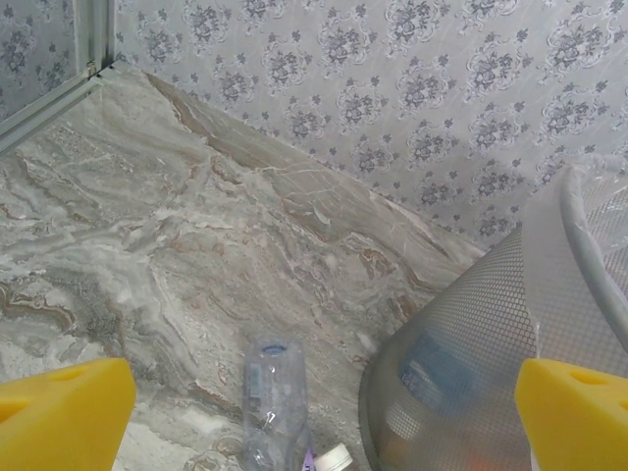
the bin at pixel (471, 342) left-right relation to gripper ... right
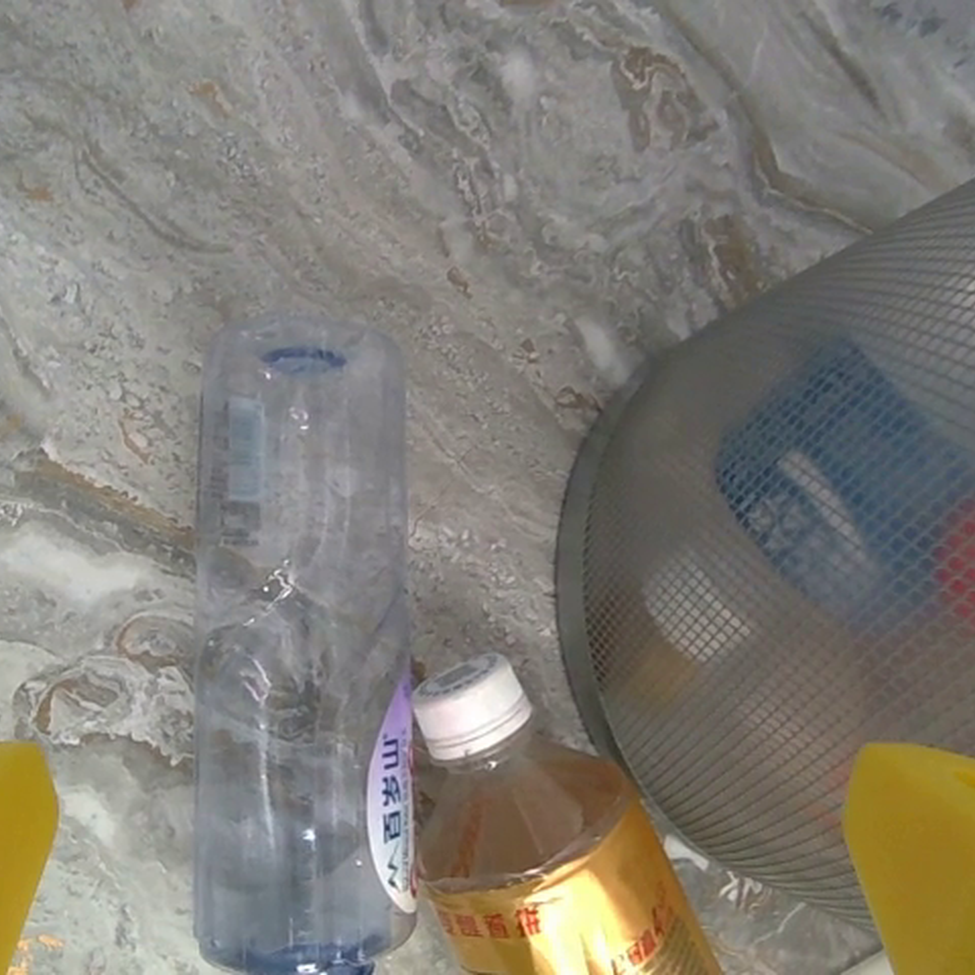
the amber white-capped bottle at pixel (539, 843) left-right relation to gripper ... right
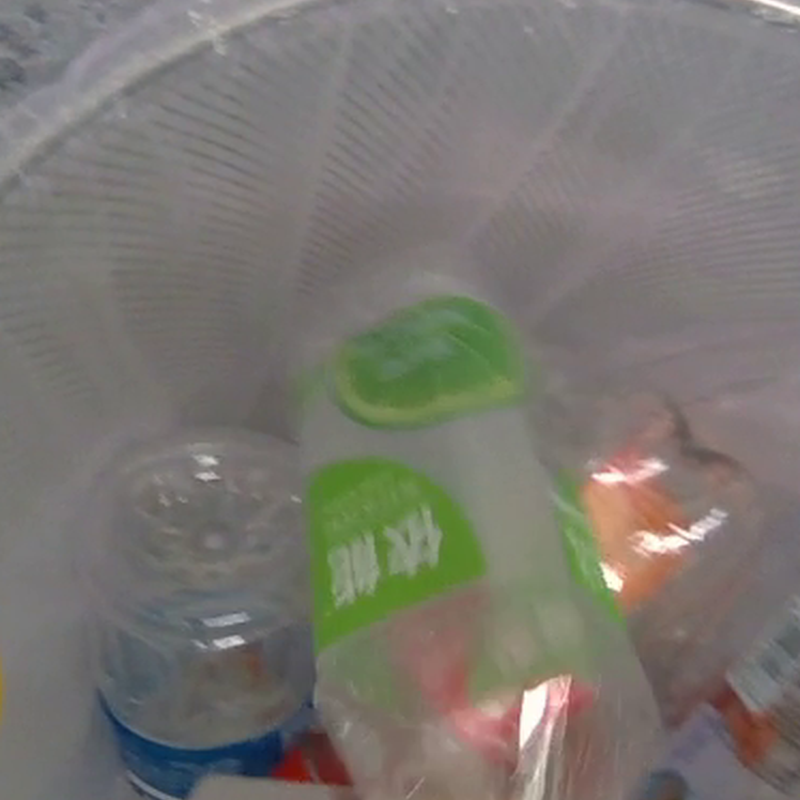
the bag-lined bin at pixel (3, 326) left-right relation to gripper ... left
